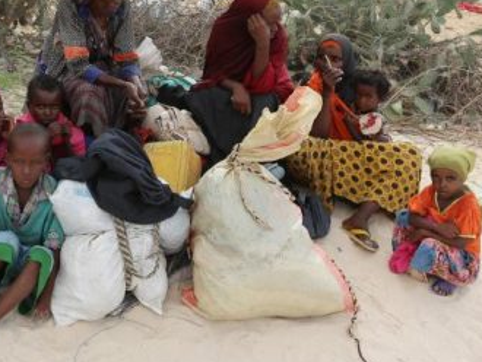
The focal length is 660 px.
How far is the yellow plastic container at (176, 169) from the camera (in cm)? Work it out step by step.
Edge pixels: (148, 157), (201, 158)
Actual size ≈ 24.6 cm
Size in the image = √((201 − 148)² + (158 − 157)²) = 53 px
Distance = focal length × actual size ÷ size in the image = 660 × 24.6 ÷ 53 = 306.3 cm
